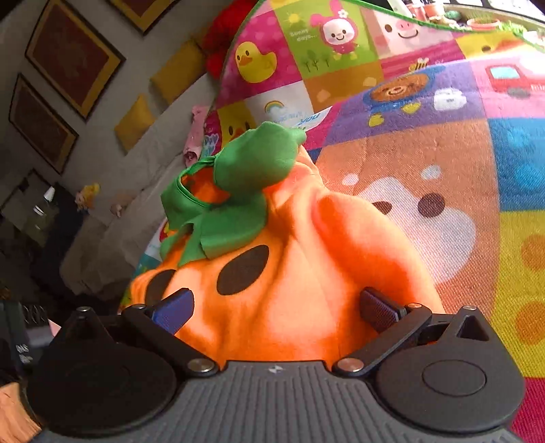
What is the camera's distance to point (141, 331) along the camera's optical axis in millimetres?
68

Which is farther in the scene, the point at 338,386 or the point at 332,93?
the point at 332,93

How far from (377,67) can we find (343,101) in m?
0.251

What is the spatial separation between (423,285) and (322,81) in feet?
1.870

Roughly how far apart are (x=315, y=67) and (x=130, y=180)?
5.501 feet

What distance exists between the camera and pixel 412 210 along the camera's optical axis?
16.8 centimetres

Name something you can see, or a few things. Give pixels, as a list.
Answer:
- costume (306, 259)

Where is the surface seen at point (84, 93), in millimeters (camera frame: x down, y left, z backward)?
(-1069, 1495, -1340)

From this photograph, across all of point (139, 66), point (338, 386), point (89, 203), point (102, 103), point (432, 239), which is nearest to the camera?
point (338, 386)

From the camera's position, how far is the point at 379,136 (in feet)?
0.768

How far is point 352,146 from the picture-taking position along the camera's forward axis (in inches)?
10.05

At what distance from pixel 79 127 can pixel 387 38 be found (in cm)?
231.2

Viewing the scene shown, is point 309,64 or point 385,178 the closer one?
point 385,178

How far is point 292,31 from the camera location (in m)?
0.451

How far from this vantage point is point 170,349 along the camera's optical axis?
61 millimetres

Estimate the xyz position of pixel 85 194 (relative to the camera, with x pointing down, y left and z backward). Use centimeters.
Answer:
(-35.0, 184.7, -194.8)

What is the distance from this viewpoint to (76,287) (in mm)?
1740

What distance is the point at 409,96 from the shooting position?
235mm
